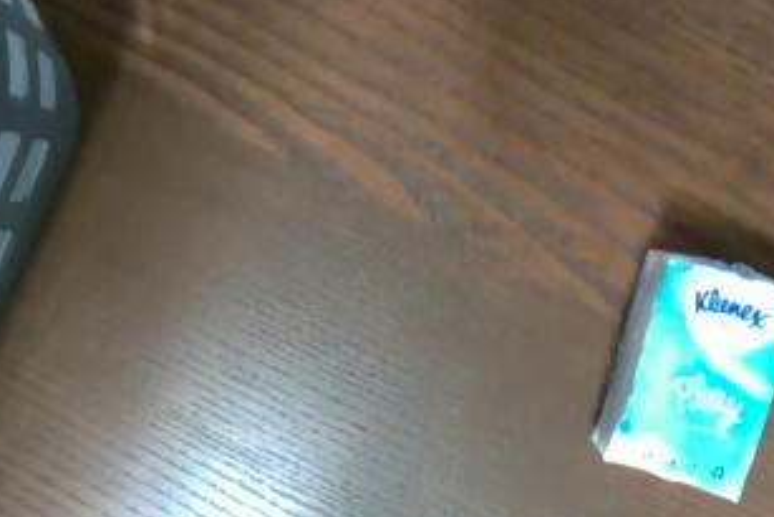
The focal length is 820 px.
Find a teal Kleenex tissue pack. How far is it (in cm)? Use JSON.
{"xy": [714, 316], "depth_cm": 27.2}
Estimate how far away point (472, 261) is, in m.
0.303
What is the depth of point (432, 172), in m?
0.300
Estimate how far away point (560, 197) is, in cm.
29.9
